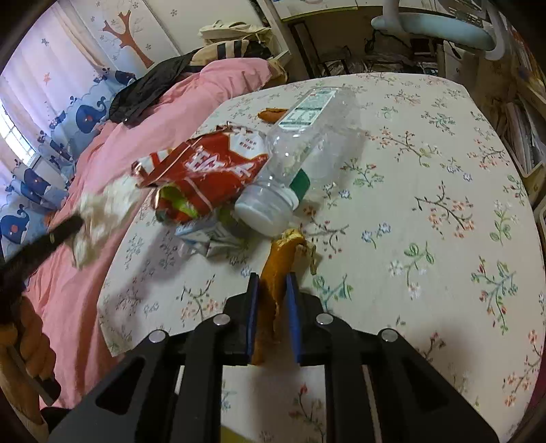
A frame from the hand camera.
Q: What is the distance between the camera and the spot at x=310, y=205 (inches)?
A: Approximately 6.8 inches.
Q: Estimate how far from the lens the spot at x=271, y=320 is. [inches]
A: About 4.5 inches.
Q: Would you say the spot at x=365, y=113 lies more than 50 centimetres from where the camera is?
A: no
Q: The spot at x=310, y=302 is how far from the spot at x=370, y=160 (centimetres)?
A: My estimate is 14.9 centimetres.
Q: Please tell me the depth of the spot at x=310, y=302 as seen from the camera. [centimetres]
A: Its depth is about 9.0 centimetres.
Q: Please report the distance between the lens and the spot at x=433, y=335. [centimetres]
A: It's 8.3 centimetres away.
